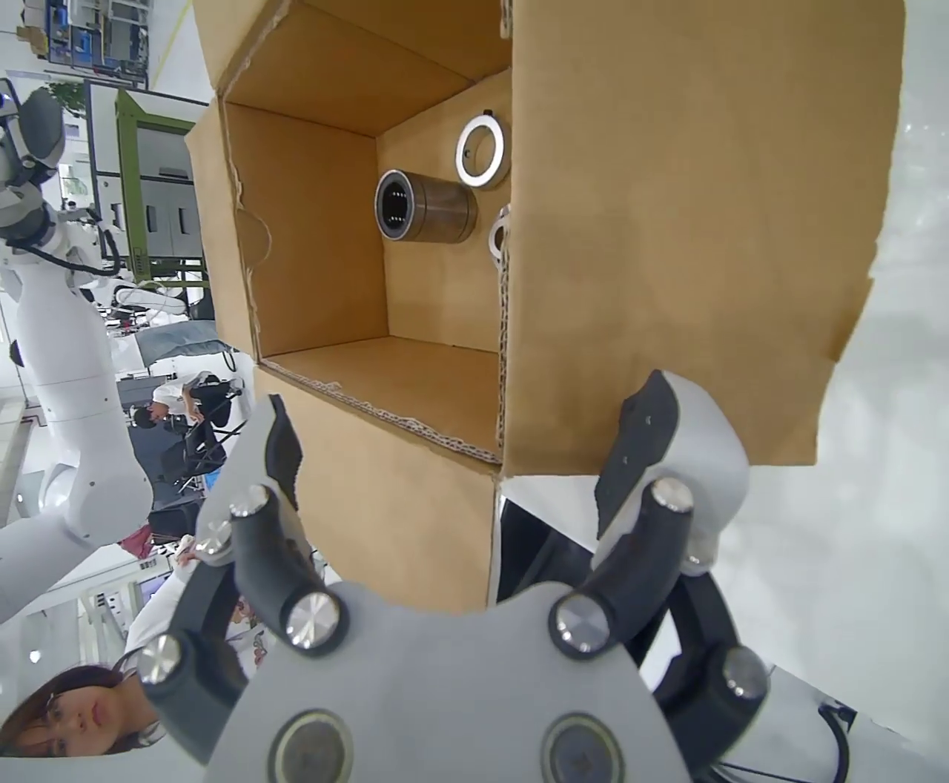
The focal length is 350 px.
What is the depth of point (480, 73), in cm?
25.9
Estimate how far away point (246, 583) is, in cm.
6.4
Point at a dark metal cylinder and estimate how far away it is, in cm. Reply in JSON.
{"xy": [417, 207], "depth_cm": 25.2}
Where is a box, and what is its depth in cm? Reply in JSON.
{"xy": [697, 186], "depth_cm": 10.5}
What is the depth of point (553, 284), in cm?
11.0
